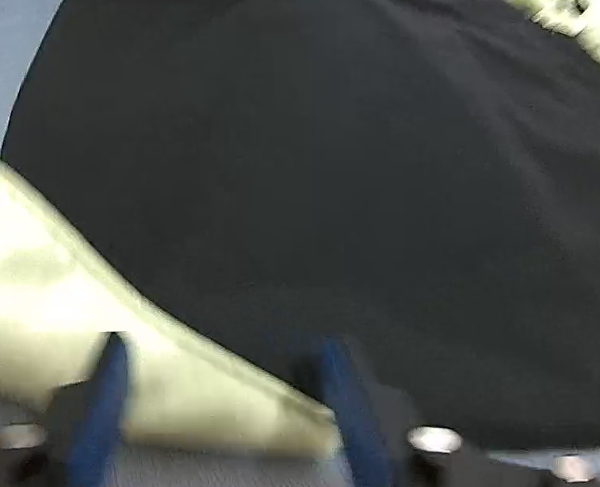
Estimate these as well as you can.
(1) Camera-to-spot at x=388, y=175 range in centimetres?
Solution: 19.7 cm
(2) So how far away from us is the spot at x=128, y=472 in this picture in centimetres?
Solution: 12.4 cm
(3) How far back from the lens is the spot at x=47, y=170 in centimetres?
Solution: 14.6 cm
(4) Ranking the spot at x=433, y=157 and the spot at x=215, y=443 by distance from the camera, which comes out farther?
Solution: The spot at x=433, y=157
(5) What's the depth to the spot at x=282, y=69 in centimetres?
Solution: 20.1 cm
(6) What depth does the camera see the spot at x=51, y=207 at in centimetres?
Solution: 14.0 cm
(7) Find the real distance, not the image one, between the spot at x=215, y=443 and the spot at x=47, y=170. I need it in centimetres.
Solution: 10.3 cm
